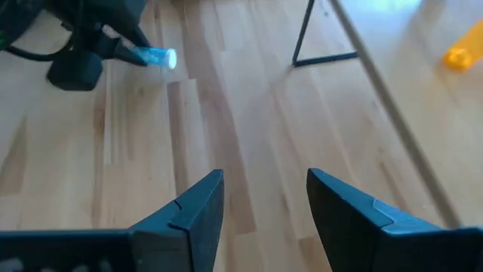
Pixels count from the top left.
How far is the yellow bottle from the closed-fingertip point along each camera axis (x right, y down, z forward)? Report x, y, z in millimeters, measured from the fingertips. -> [175, -87, 97]
